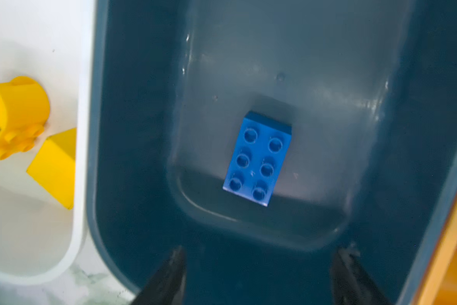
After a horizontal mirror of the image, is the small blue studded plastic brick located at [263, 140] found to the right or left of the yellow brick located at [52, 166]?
Left.
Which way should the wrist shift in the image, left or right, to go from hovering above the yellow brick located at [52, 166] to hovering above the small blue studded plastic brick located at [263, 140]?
Right.
